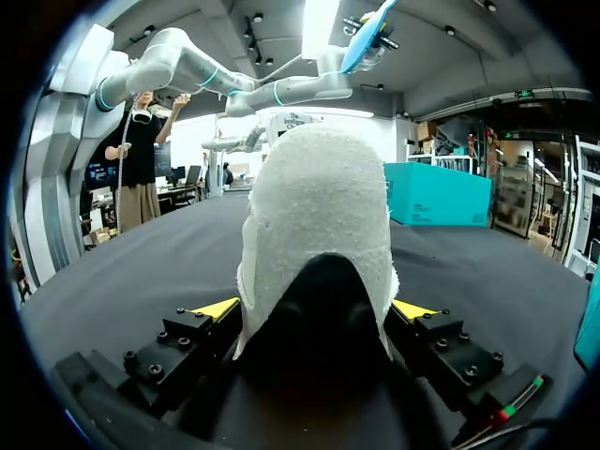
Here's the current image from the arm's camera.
please estimate depth for the spot at (170, 166) -> 7.1 ft
Of the spot at (459, 160) and the spot at (367, 76), is the latter farther from the camera? -> Yes
What's the distance from my viewpoint to the spot at (253, 166)? -> 14.1 ft
Can you tell how far the spot at (170, 277) is from the camera? -> 0.6 ft
